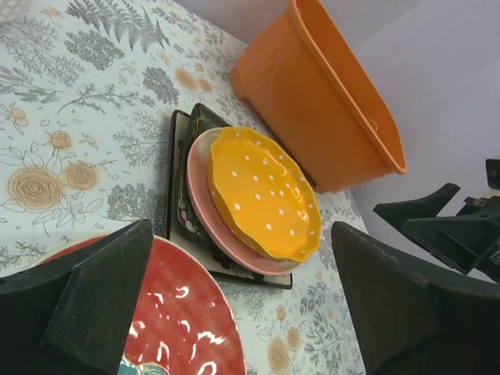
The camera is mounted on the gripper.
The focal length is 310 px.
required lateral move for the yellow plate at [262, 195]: right
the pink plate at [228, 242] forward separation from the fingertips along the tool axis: 8.2 centimeters
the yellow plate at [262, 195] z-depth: 39.8 centimeters
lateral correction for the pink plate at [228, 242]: left
